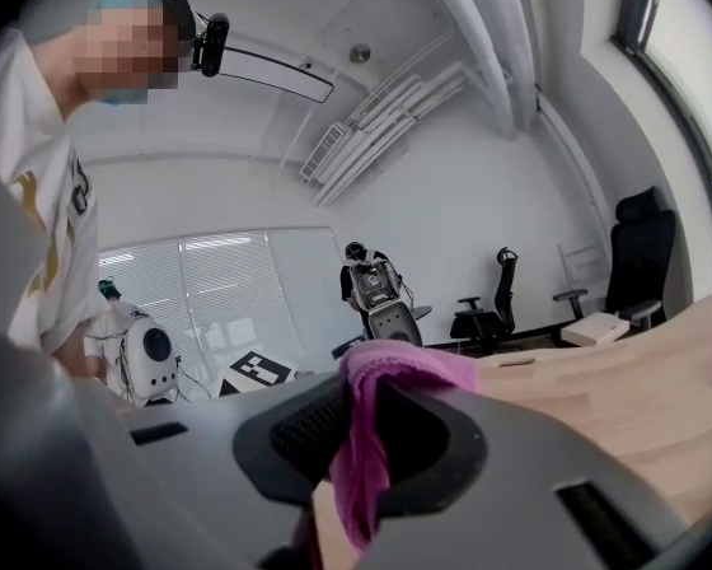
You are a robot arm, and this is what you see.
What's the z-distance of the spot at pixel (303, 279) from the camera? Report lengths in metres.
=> 2.6 meters.
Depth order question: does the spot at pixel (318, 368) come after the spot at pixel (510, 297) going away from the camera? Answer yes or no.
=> Yes.
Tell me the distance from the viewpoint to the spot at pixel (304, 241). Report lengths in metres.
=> 2.7 meters.
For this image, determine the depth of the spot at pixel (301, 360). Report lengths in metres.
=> 2.3 meters.
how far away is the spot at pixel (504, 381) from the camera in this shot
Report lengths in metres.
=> 0.4 meters.
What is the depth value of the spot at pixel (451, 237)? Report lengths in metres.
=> 2.0 meters.
